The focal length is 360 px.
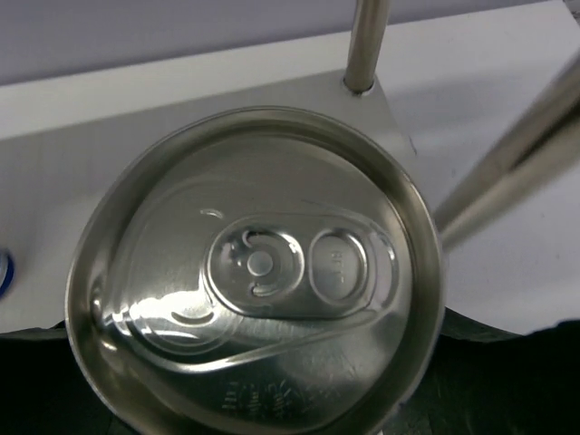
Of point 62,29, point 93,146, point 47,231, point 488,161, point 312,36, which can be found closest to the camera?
point 488,161

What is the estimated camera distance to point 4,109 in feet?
1.265

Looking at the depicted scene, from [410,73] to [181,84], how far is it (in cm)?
25.4

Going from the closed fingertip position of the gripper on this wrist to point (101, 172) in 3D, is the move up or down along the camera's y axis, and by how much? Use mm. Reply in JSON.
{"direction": "up", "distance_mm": 53}

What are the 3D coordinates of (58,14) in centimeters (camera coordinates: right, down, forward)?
(-23.0, -19.4, 33.9)

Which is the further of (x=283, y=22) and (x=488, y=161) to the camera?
(x=283, y=22)

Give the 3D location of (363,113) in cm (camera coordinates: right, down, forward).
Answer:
(5.6, -8.7, 30.2)

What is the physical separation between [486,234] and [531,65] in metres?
0.219

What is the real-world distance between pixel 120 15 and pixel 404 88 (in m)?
0.303

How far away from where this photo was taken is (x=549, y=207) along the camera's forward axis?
0.339 m

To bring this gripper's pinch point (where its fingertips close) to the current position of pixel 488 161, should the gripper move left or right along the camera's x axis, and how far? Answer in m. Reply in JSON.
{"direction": "right", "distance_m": 0.086}

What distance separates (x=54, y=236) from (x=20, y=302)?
5.0 cm

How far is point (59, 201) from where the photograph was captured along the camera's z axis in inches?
10.97

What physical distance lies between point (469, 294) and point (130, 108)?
38.5 centimetres

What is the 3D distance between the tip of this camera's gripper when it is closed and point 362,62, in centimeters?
20.3

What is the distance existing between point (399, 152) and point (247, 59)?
21.8 centimetres

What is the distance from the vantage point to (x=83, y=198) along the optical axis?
27.9 cm

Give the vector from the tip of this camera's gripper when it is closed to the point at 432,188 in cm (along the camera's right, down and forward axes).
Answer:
(13.8, -4.6, 19.8)

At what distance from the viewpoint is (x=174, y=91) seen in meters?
0.387

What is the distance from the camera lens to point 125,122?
30.4 cm

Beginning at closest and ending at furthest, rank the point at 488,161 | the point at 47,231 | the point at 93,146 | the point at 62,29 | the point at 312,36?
the point at 488,161
the point at 47,231
the point at 93,146
the point at 62,29
the point at 312,36

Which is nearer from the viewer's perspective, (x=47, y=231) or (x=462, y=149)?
(x=47, y=231)

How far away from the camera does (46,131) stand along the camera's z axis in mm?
302

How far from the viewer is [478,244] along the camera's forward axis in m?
0.327

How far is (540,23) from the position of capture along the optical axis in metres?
0.422

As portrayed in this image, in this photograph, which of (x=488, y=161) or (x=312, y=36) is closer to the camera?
(x=488, y=161)

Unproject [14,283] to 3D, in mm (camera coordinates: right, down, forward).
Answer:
(-206, 49, 256)
